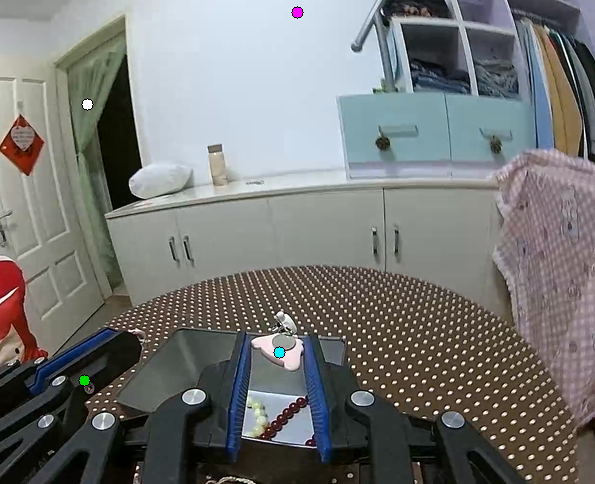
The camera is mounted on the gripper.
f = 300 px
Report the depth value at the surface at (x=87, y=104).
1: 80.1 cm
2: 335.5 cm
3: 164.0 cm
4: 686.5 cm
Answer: 3
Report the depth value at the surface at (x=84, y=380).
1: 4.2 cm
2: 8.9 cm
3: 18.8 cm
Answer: 2
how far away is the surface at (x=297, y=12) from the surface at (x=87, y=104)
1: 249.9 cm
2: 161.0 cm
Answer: 2
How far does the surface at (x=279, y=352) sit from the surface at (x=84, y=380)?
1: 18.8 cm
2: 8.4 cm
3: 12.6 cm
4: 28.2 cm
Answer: 2
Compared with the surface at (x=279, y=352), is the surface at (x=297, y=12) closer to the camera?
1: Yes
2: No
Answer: 2
